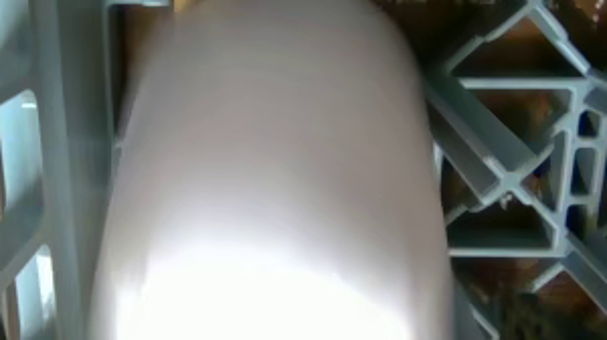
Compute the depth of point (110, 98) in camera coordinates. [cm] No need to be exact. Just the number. 20
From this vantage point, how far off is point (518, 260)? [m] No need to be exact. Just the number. 0.23
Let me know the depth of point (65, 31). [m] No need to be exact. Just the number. 0.16
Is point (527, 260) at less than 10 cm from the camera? no
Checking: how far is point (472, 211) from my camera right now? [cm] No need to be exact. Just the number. 22
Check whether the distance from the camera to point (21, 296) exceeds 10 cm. yes
